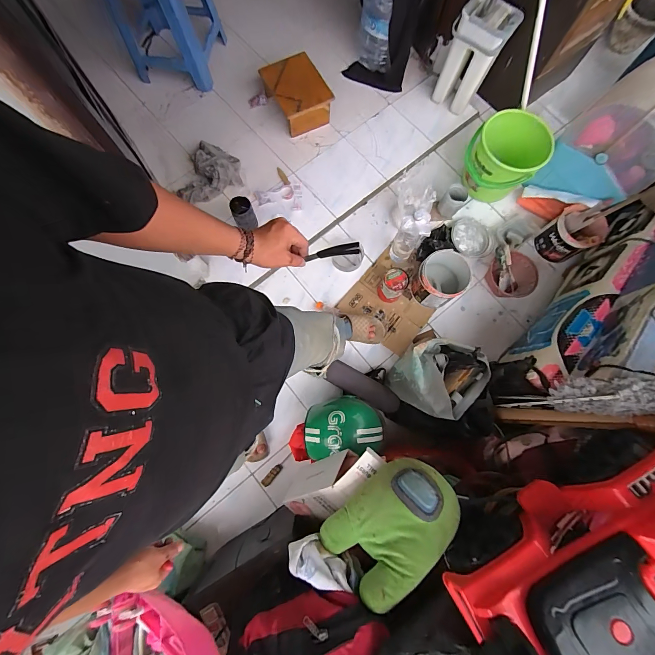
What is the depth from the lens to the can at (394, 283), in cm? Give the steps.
Edge pixels: (403, 269), (382, 301)
Actual size across the view ≈ 14.5 cm
Size in the image = √((403 − 382)² + (301 − 269)²) = 38 px
Focal length ≈ 320 px
Depth = focal length × actual size ÷ size in the image = 320 × 14.5 ÷ 38 = 122.1 cm
